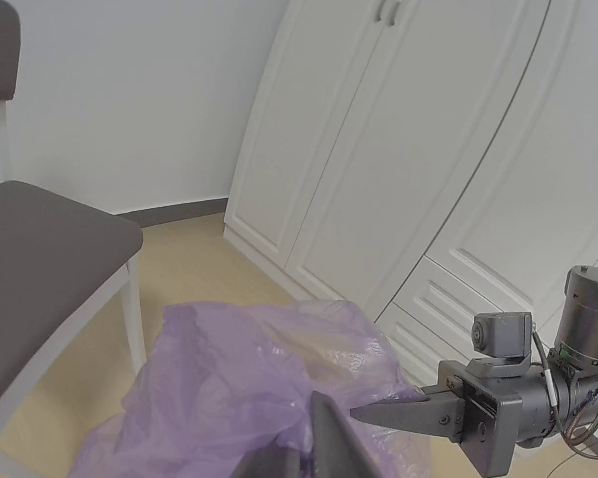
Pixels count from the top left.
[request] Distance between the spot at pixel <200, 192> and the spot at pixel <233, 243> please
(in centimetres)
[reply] 31.8 centimetres
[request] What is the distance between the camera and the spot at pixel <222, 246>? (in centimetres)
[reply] 114.8 centimetres
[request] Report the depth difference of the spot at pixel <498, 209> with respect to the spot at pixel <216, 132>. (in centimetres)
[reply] -57.1 centimetres
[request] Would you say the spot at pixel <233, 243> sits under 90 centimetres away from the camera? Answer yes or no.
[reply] No
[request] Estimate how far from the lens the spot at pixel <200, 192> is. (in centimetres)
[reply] 123.2 centimetres
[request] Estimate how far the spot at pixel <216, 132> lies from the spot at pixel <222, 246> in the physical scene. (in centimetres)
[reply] 53.1 centimetres
